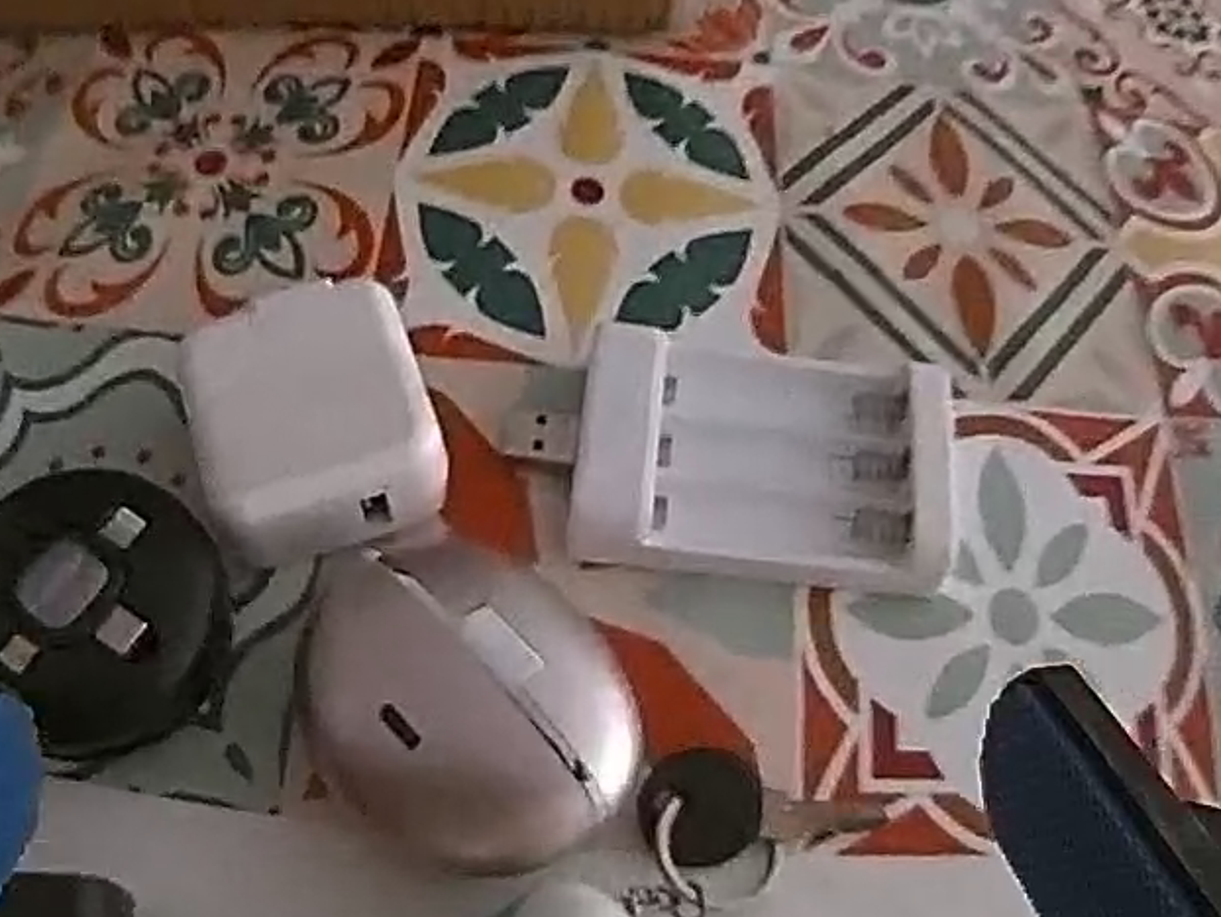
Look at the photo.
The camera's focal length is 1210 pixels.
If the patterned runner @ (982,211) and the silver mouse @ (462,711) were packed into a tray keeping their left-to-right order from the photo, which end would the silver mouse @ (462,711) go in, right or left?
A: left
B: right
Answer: A
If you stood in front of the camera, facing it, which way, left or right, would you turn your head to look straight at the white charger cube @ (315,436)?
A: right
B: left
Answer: A
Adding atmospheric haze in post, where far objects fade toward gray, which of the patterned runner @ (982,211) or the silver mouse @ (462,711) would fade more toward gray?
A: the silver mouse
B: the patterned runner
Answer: B
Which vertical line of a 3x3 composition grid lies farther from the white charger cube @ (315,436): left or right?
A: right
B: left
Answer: A
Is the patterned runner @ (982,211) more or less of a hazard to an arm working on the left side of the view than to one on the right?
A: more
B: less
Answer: B
